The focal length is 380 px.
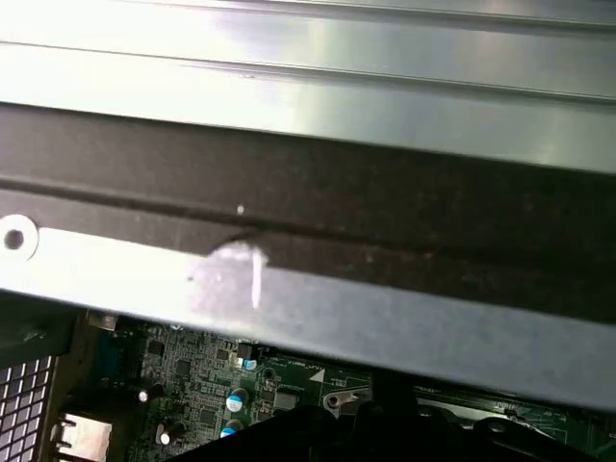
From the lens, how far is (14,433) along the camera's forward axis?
5.66 inches

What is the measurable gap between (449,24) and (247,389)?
0.689 feet

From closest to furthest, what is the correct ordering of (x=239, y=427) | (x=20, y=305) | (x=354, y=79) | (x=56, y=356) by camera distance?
(x=20, y=305) < (x=56, y=356) < (x=239, y=427) < (x=354, y=79)

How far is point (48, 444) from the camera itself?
0.159m

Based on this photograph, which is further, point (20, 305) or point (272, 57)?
point (272, 57)

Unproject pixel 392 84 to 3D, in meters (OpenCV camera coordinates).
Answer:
(0.045, -0.080, 0.196)

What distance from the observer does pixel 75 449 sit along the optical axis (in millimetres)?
160

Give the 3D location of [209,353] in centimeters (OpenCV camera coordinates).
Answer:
(-4.7, 5.6, 18.6)

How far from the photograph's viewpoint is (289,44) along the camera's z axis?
20.4 centimetres

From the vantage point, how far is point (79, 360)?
0.170m

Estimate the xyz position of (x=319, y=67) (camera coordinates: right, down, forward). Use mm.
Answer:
(7, -90, 201)

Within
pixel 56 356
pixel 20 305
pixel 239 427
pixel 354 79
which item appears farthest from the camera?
pixel 354 79

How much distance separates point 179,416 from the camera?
185mm

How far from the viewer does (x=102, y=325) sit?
16.8cm

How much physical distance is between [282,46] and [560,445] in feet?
0.672

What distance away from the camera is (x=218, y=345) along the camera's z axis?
186mm

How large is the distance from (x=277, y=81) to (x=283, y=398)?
161mm

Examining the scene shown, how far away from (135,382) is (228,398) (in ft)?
0.169

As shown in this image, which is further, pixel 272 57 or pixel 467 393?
pixel 272 57

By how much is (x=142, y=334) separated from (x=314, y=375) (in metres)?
0.088

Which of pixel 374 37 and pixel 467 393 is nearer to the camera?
pixel 467 393

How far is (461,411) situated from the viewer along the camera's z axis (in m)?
0.169
